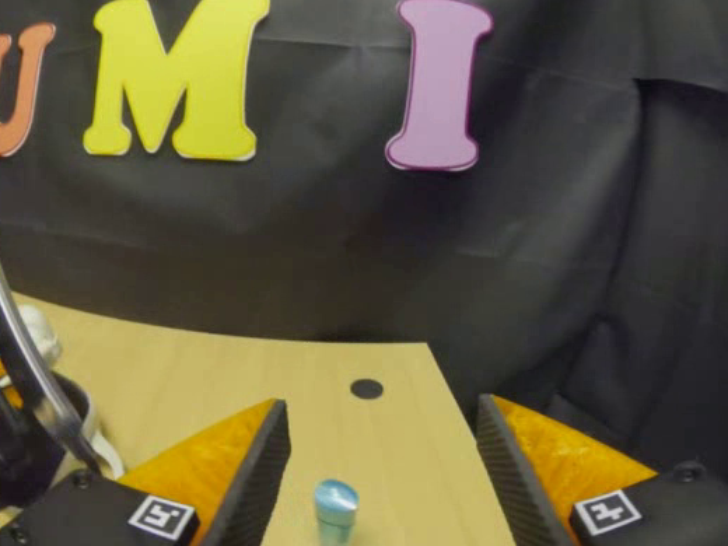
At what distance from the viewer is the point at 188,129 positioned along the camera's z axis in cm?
63.9

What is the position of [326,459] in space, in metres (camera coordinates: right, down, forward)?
(-0.049, 0.282, 0.564)

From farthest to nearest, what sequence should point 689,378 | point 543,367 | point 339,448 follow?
point 543,367 > point 689,378 > point 339,448

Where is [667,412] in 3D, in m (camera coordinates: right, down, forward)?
(0.605, 0.330, 0.739)

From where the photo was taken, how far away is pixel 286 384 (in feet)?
2.34

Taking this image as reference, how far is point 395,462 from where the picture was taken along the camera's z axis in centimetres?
57.2

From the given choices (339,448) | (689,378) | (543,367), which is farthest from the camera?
(543,367)

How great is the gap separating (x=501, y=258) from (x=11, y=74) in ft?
3.33

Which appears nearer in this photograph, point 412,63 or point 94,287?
point 412,63

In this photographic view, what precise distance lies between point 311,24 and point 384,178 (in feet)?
0.97

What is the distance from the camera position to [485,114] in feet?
2.25

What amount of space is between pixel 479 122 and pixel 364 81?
0.662 ft

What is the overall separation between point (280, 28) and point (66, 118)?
41.6 centimetres

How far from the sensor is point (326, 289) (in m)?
0.79

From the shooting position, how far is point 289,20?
589 millimetres

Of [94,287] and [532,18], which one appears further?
[94,287]

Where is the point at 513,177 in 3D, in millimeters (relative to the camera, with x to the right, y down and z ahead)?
(259, -187, 750)

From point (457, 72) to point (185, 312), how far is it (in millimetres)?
663

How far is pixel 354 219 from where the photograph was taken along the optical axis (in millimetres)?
725

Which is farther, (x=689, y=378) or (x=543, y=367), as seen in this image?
(x=543, y=367)

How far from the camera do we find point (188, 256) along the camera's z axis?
0.73m

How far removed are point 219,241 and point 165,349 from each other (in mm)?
243

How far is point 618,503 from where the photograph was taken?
0.235ft
